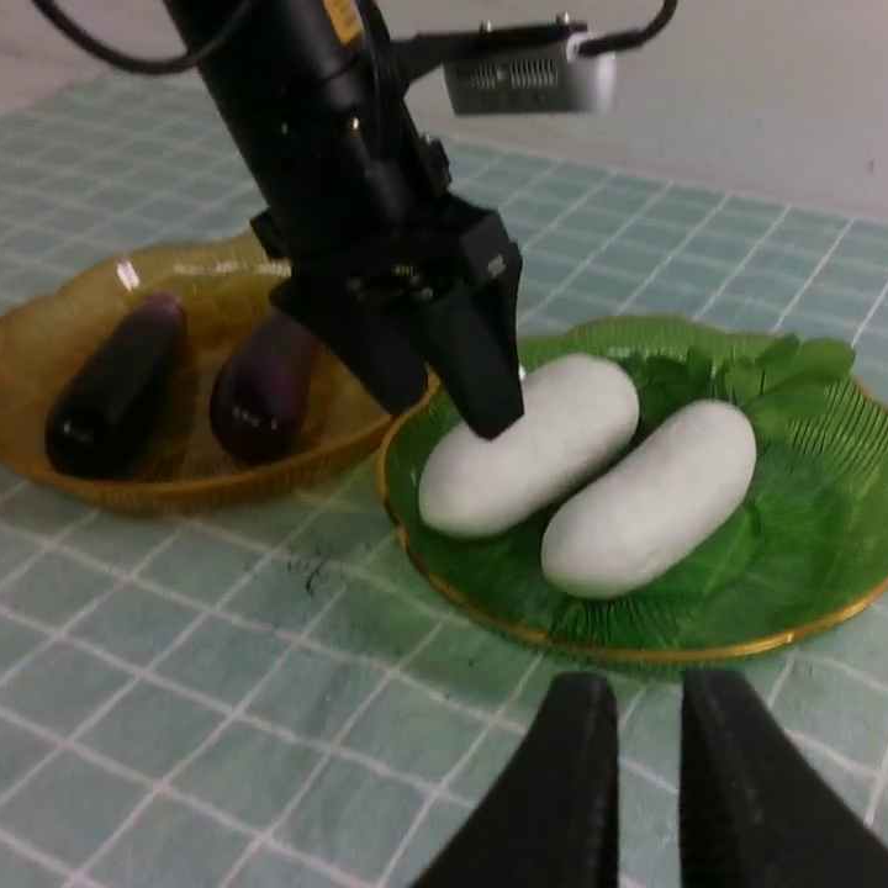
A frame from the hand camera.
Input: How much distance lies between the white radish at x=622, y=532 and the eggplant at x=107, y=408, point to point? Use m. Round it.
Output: 0.27
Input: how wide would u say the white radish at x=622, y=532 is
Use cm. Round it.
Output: 5
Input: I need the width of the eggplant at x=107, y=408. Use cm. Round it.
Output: 4
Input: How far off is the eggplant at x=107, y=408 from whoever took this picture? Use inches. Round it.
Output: 22
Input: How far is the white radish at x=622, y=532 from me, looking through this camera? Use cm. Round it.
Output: 47
